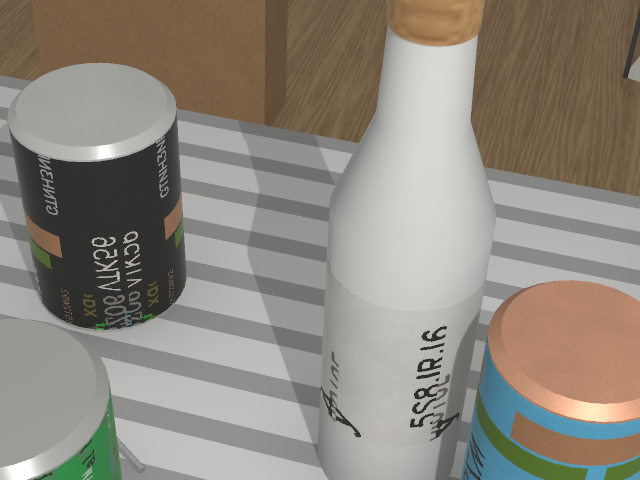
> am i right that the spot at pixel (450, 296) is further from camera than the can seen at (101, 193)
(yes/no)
No.
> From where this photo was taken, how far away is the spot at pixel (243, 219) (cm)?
Around 61.4 centimetres.
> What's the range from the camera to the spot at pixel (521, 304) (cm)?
Looks like 39.4 centimetres.
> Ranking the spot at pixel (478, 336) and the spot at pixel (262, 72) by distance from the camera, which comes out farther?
That would be the spot at pixel (262, 72).
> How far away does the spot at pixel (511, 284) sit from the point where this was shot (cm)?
Its depth is about 58.2 centimetres.
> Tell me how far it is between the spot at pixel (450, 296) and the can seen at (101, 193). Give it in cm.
I'd say 17.0 centimetres.
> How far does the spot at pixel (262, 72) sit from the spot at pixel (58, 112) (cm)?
148.2 centimetres or so.
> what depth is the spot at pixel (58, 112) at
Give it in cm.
Roughly 49.3 centimetres from the viewpoint.
